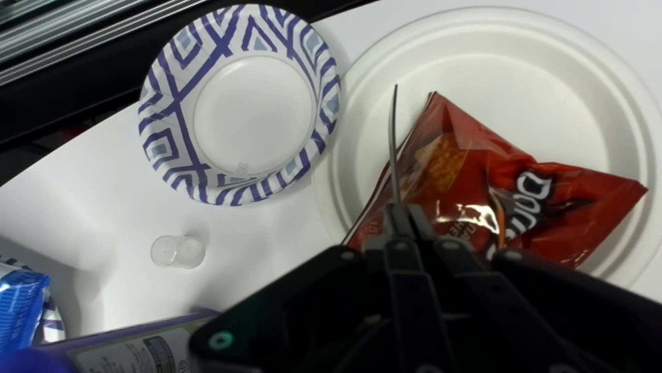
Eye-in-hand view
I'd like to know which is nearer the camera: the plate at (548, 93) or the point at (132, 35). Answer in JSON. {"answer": "plate at (548, 93)"}
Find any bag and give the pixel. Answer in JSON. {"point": [473, 189]}
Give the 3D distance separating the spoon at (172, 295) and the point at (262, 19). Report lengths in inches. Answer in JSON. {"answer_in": null}
